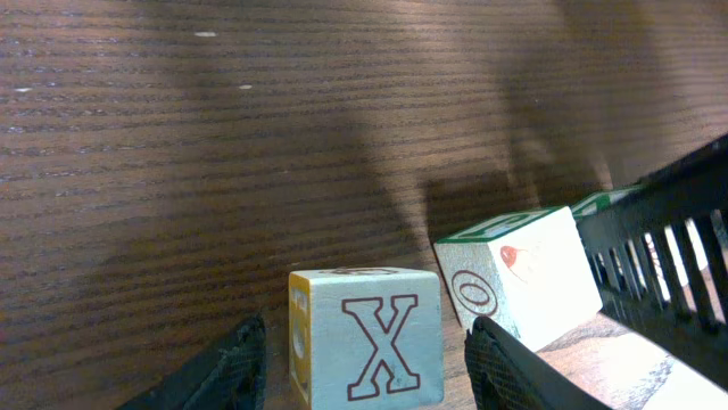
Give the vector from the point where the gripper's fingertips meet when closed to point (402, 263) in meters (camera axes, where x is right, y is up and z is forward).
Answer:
(0.012, 0.016, 0.020)

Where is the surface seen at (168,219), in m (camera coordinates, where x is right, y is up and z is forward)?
(-0.051, -0.003, 0.094)

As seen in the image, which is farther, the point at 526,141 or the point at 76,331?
the point at 526,141

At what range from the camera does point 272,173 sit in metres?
0.10

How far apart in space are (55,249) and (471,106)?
12.8 cm

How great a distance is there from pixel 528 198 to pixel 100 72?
13.8 cm

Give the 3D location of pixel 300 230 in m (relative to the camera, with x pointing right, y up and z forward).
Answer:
(-0.019, -0.007, 0.106)

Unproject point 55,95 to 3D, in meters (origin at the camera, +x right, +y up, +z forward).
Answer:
(-0.076, 0.027, 0.089)

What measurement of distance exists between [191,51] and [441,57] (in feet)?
0.26

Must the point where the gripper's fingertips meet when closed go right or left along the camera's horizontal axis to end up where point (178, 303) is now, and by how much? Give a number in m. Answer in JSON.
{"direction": "left", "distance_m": 0.047}

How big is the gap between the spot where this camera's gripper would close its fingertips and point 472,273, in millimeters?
35

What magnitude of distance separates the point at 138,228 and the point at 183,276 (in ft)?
0.05

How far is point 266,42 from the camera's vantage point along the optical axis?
10.9cm

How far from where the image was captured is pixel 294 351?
94mm

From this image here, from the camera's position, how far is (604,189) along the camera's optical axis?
0.15 metres

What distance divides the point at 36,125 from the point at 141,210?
0.099 ft

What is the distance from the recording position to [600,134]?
153 mm

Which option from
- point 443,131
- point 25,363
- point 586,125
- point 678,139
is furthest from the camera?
point 678,139

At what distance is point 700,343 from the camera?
8.1cm

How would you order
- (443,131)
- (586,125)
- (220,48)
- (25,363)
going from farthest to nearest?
(586,125) > (443,131) > (220,48) > (25,363)

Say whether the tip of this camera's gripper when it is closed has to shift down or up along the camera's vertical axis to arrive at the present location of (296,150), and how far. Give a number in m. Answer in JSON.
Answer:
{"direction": "up", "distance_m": 0.050}

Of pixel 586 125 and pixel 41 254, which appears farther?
pixel 586 125

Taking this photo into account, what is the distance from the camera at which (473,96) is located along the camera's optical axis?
0.435ft

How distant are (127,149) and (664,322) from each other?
5.54 inches

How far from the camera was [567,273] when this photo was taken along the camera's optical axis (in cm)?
9.9

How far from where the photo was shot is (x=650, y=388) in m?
0.15
